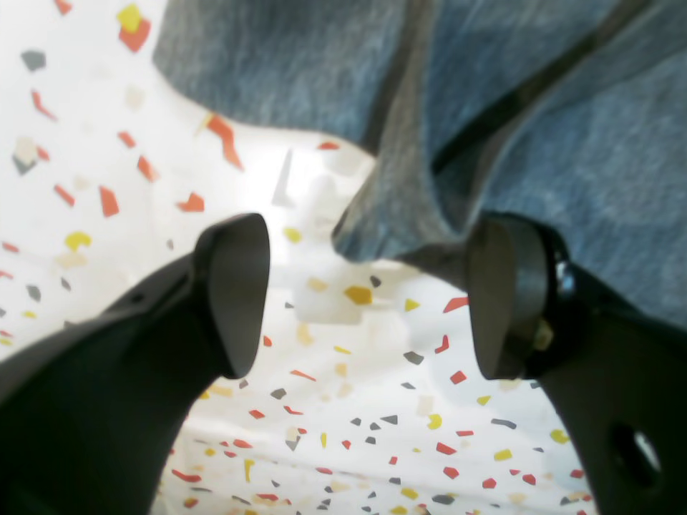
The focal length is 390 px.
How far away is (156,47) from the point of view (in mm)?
118

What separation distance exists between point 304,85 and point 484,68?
0.163 ft

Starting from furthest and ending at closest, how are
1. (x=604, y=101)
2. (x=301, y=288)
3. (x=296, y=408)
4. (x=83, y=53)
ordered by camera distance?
(x=296, y=408), (x=301, y=288), (x=83, y=53), (x=604, y=101)

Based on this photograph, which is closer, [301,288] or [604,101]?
[604,101]

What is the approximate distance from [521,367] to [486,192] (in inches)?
1.90

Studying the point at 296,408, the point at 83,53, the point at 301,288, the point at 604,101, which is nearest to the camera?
the point at 604,101

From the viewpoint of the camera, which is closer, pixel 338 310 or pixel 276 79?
pixel 276 79

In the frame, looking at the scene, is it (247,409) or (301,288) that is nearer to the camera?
(301,288)

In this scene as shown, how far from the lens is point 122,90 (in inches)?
5.47

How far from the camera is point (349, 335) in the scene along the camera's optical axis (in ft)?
0.616

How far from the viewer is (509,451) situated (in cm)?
21.2

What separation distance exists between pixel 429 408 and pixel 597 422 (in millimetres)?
143

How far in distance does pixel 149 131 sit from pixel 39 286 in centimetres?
10.5

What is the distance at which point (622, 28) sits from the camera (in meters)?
0.089

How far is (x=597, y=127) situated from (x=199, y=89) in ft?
0.367

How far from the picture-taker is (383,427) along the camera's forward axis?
21.8cm

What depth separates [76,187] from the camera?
0.162 metres

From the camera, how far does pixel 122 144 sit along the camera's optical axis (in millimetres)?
150

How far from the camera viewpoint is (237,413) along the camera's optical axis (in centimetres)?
23.0

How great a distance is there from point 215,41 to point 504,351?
0.106m

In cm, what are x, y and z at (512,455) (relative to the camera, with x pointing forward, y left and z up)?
(21.4, -9.7, -11.4)

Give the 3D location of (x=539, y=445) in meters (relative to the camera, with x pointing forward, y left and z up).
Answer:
(0.207, -0.109, -0.105)

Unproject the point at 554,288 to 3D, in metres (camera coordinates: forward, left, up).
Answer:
(0.072, -0.041, -0.006)
